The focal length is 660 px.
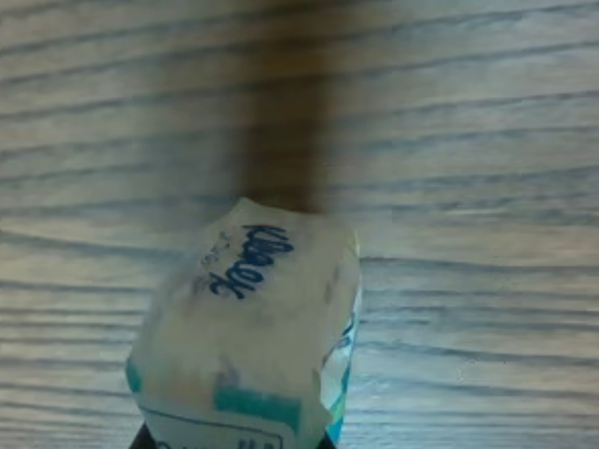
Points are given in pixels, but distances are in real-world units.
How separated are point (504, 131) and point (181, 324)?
3.42 inches

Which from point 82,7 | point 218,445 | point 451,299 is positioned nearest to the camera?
point 218,445

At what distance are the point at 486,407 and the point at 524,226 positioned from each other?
47mm

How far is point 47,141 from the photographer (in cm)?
13.8

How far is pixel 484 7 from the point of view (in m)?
0.126

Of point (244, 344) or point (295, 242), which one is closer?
point (244, 344)

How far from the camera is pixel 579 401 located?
0.160m

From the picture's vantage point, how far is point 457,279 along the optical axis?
14.9 centimetres

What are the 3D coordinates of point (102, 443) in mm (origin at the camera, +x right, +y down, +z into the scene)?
(-52, 57, 170)

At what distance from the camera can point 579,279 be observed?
14.8cm

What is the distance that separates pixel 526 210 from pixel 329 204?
0.041 m

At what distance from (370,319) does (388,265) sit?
1.4 centimetres

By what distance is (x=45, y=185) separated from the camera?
0.467 feet

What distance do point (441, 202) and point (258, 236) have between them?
56 mm

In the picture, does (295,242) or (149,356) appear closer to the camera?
(149,356)

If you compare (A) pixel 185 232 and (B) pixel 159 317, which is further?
(A) pixel 185 232

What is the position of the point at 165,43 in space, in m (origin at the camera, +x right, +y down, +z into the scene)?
(-0.027, -0.036, 0.130)

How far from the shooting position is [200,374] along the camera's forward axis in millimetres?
70

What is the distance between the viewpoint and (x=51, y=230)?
5.77 inches

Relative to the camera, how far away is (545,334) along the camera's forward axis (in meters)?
0.154

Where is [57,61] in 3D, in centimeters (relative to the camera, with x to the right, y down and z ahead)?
(-5.0, -3.4, 13.2)

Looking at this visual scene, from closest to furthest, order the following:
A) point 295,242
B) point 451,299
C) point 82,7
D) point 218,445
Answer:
point 218,445 < point 295,242 < point 82,7 < point 451,299

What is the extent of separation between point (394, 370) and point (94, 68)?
96mm
